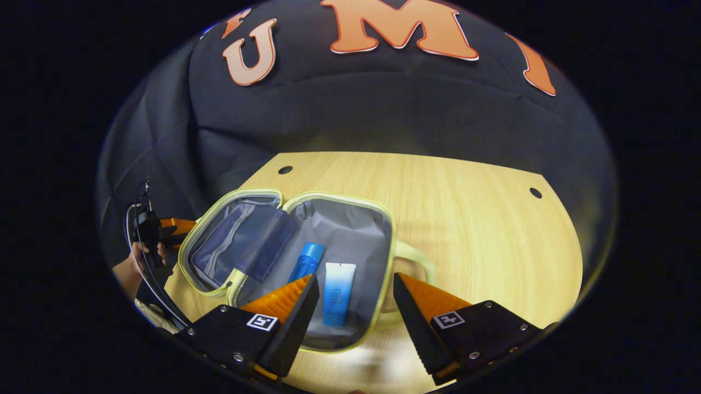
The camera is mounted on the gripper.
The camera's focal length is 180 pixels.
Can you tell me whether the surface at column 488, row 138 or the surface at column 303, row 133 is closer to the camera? The surface at column 488, row 138.
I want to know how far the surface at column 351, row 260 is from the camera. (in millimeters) About 286 mm.
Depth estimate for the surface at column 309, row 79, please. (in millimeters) About 368 mm.
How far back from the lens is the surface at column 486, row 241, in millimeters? About 279 mm.
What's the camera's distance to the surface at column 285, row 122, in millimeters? About 514 mm.
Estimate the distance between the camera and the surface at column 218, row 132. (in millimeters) About 577 mm.
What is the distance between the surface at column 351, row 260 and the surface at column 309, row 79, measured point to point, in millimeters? About 518 mm.
